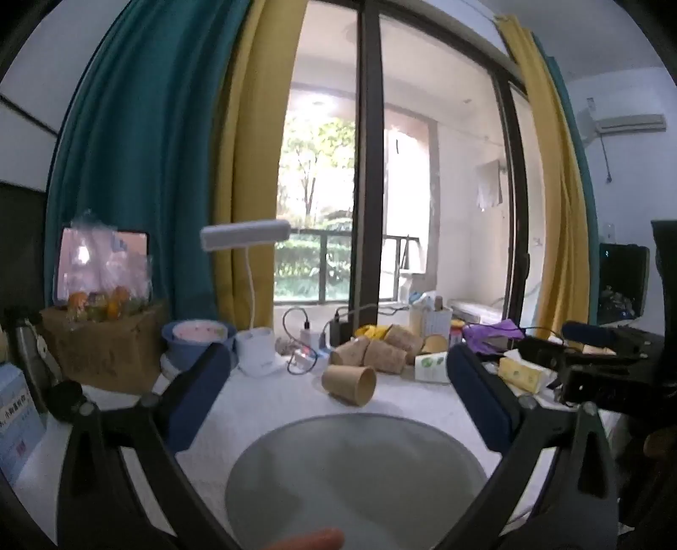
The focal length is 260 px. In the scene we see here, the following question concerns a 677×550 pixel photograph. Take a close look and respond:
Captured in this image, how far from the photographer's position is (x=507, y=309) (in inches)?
41.87

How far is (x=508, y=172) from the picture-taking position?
1.016m

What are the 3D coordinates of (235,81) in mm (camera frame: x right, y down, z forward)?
(-216, -412, 410)

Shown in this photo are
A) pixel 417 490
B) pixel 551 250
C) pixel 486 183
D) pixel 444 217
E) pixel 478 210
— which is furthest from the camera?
pixel 444 217

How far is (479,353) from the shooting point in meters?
0.554

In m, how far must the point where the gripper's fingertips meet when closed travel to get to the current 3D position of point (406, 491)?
0.249

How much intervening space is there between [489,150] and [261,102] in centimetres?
168.8

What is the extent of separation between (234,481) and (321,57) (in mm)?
1223

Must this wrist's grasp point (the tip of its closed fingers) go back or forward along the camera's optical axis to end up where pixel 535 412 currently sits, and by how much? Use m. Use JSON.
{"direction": "back", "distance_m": 0.075}

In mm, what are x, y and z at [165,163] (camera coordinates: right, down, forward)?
(-399, -256, 467)

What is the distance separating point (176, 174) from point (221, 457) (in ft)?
1.844

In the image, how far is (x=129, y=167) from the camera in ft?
1.368

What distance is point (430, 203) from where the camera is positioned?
226.0 centimetres

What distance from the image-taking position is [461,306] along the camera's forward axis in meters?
2.253

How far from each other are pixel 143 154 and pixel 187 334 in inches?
16.91

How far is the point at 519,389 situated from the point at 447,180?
6.544ft

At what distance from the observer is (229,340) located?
47.9 centimetres

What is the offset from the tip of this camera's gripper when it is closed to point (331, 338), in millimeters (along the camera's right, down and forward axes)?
(-13, 126, 503)

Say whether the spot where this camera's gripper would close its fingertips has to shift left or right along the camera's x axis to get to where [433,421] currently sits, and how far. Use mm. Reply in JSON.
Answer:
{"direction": "right", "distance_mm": 160}

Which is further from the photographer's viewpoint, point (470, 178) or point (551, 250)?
point (470, 178)

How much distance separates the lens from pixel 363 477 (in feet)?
0.799

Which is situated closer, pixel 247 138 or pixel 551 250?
pixel 247 138

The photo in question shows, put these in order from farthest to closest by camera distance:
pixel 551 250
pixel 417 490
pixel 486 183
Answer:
pixel 486 183, pixel 551 250, pixel 417 490

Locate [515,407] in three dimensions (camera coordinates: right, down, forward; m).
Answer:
(0.058, 0.044, 0.061)

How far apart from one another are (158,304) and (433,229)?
90.91 inches

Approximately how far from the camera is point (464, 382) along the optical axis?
8.9cm

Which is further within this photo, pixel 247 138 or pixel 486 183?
pixel 486 183
